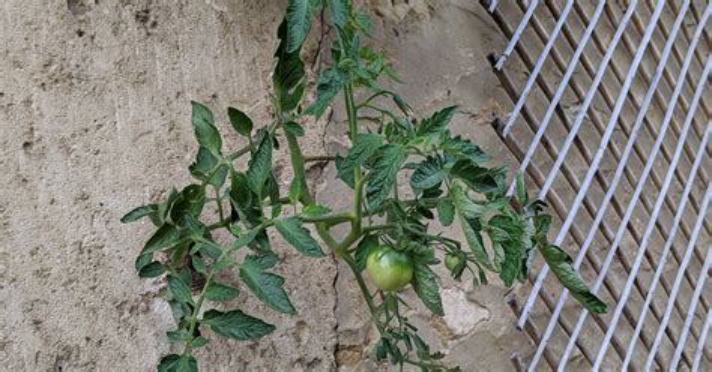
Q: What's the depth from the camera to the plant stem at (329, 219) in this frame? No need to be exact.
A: Roughly 1.7 metres.
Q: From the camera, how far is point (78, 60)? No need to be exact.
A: Roughly 1.7 metres.
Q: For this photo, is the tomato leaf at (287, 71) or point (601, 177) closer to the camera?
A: The tomato leaf at (287, 71).
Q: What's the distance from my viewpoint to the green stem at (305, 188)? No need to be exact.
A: Roughly 1.7 metres.
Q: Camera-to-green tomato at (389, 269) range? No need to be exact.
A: Roughly 1.6 metres.
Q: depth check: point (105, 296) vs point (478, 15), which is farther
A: Point (478, 15).
